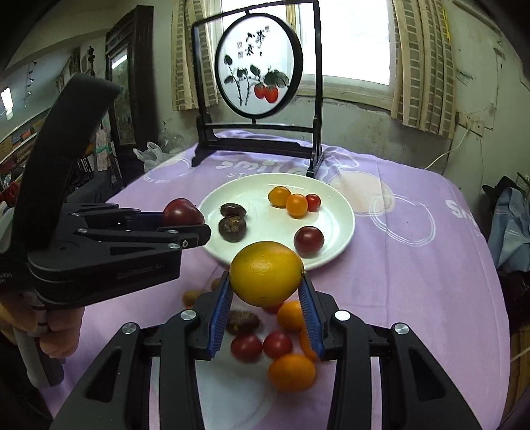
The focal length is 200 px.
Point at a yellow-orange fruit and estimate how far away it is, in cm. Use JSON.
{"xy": [266, 273], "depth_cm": 10.1}
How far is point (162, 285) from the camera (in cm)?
25.4
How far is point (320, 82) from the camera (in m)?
0.357
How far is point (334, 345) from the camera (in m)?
0.061
